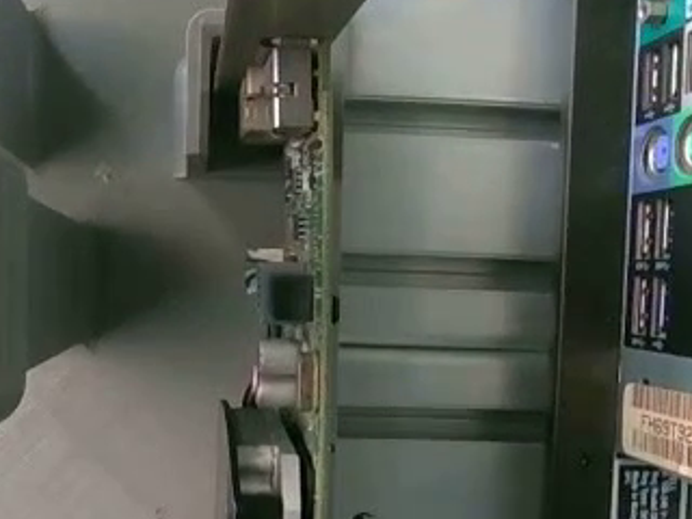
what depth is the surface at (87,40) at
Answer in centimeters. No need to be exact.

Looks like 21 cm.

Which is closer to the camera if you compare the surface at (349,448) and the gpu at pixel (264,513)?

It looks like the gpu at pixel (264,513) is nearer.

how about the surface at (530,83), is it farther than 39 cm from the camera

No.

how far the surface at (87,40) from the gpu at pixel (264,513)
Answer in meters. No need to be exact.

It comes to 0.13 m.

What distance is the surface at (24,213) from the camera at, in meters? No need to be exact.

0.08 m.

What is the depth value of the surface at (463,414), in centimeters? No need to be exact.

It's roughly 23 cm from the lens.

